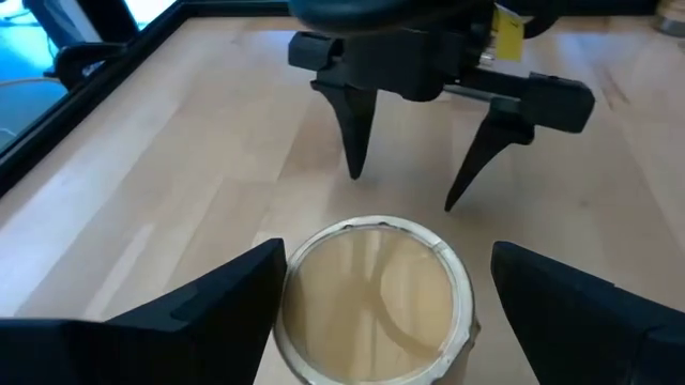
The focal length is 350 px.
The spot at <491, 313> is how far from the camera?

The camera sees the spot at <491, 313> at a depth of 20.5cm.

Does the spot at <61, 307> lie beyond 17cm of the camera? Answer yes or no.

yes

Is the distance from the camera to the spot at <174, 294> greater than the distance to the spot at <661, 121>? Answer yes or no.

no

